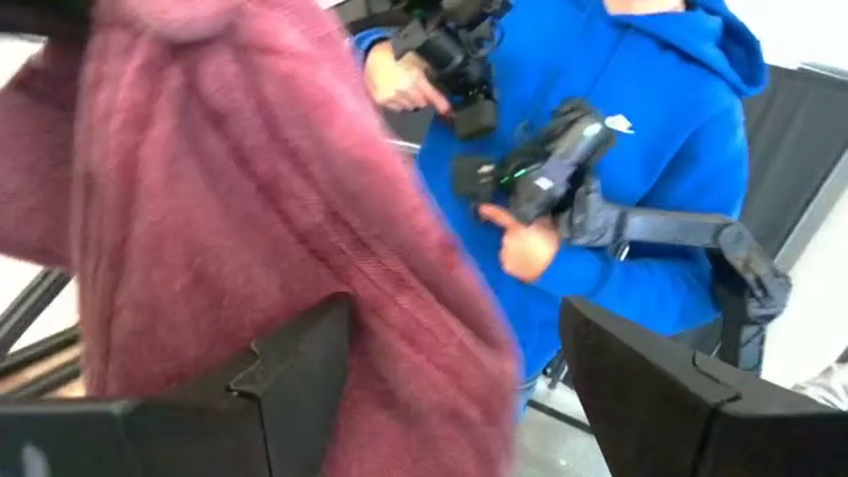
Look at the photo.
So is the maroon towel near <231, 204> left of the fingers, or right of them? left
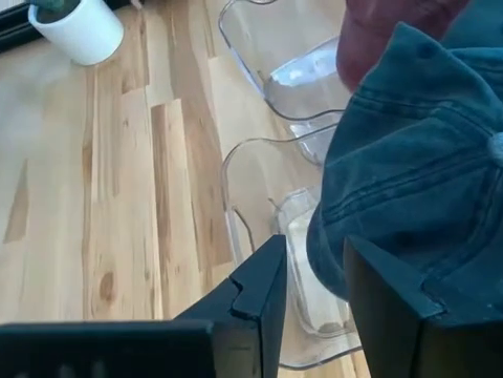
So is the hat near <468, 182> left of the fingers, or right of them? right
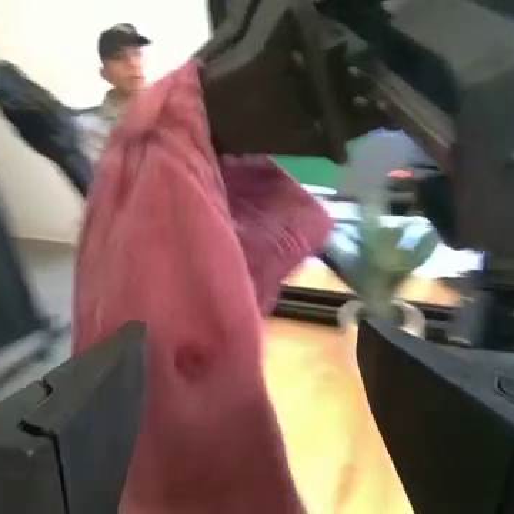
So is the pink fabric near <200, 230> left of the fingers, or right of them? left
